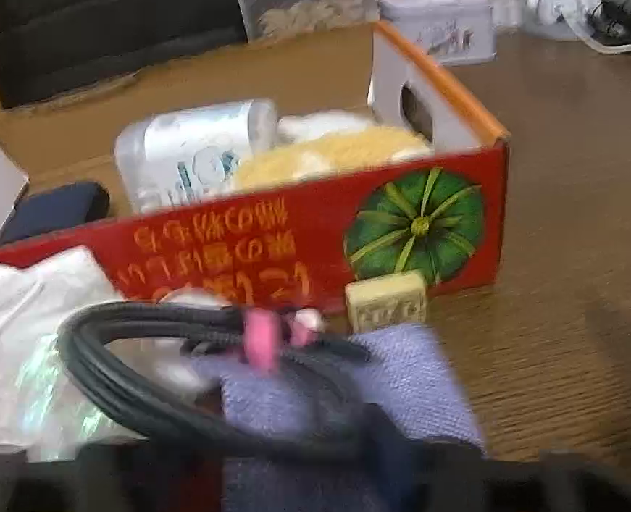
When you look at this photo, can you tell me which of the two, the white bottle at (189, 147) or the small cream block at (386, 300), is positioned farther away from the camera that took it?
the white bottle
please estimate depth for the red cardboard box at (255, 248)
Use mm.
208 millimetres
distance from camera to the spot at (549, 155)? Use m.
0.327 metres
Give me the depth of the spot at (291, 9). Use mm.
463 millimetres
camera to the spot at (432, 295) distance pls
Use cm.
23.5 centimetres
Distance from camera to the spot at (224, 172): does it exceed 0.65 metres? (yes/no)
no
